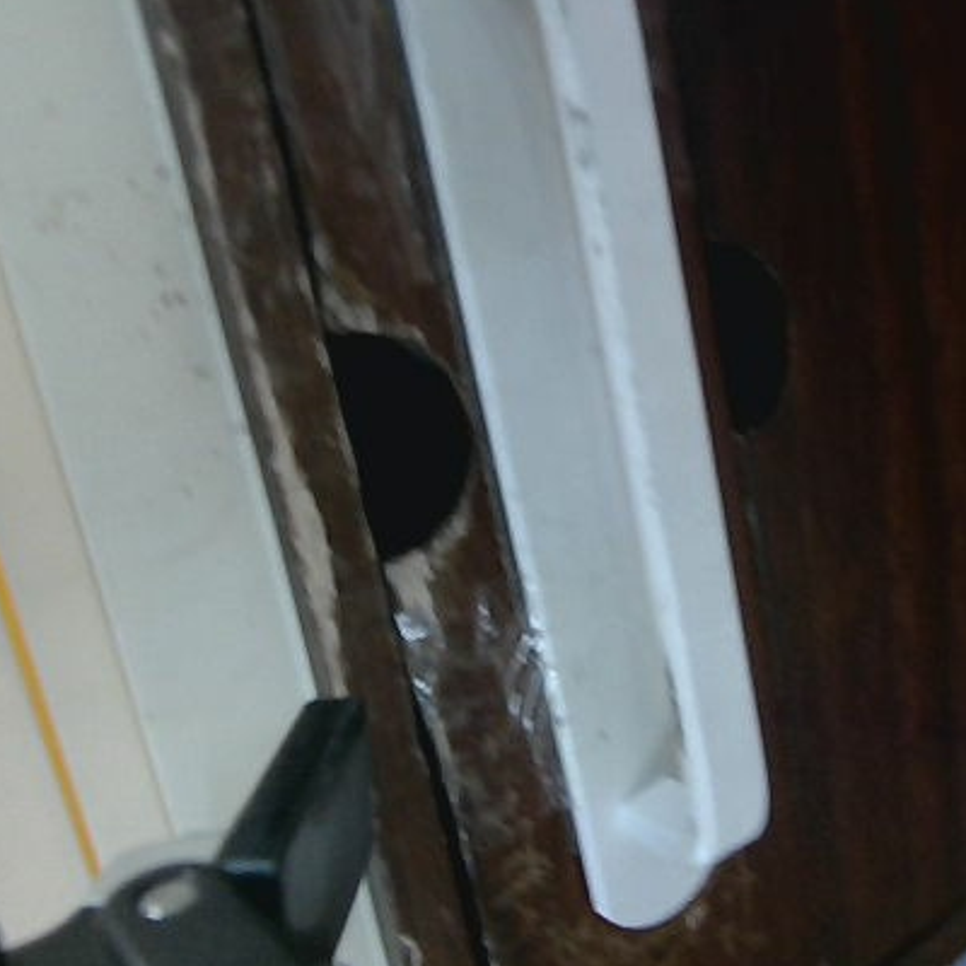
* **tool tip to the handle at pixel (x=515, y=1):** 4.4 in.
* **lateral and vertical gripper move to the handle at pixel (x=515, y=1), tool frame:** Left 1.1 in / up 3.9 in.
